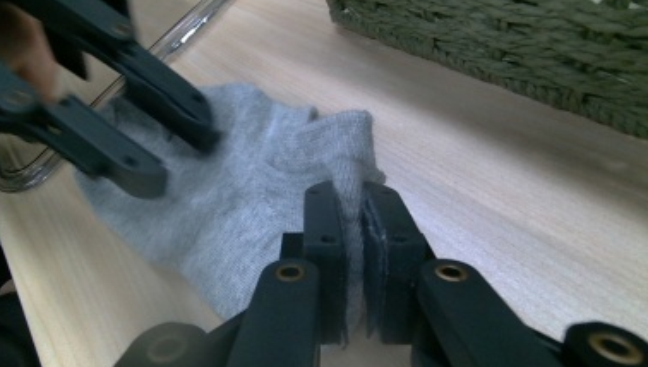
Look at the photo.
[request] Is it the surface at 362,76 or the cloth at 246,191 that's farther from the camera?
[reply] the surface at 362,76
